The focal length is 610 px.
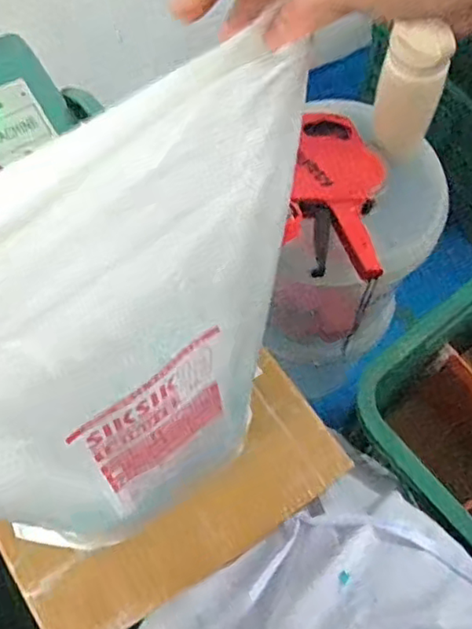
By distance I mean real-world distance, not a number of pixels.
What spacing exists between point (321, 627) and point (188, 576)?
117 mm

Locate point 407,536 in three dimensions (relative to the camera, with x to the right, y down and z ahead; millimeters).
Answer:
(143, 183, 511)

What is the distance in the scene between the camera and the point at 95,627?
1.660ft

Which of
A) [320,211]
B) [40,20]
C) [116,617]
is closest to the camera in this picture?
[116,617]

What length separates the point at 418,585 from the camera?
49.1 centimetres

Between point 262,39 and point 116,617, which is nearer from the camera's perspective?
point 262,39

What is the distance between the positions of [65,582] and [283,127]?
42.5cm

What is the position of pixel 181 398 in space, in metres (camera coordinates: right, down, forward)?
(-0.031, 0.047, 0.353)

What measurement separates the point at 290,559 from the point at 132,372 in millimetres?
313

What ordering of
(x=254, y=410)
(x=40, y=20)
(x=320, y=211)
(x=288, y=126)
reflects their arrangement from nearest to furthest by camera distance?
1. (x=288, y=126)
2. (x=254, y=410)
3. (x=320, y=211)
4. (x=40, y=20)

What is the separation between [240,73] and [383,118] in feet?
1.60

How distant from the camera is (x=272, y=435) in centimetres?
56.2

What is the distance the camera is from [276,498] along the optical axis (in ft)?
1.80

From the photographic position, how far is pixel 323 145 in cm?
69.5

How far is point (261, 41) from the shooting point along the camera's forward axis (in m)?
0.25

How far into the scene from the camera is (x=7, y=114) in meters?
0.51

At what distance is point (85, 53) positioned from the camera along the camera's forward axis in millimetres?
1025

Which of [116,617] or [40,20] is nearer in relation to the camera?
[116,617]

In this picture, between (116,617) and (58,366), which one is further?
(116,617)

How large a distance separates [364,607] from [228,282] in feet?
1.01

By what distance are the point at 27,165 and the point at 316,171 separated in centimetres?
53.3

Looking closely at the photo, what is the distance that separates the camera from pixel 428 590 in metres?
0.49

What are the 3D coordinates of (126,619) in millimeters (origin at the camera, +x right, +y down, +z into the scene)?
(-87, 243, 511)
